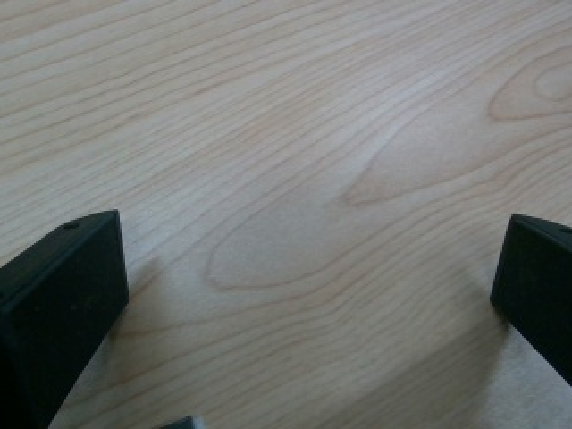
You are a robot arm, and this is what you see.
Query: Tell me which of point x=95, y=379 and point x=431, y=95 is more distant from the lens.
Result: point x=431, y=95
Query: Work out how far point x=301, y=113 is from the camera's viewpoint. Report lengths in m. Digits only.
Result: 0.122
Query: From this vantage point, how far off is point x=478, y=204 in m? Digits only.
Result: 0.111
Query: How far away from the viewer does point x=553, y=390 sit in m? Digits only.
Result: 0.091
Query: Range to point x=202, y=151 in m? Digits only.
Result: 0.116
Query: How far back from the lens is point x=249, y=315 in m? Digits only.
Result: 0.096
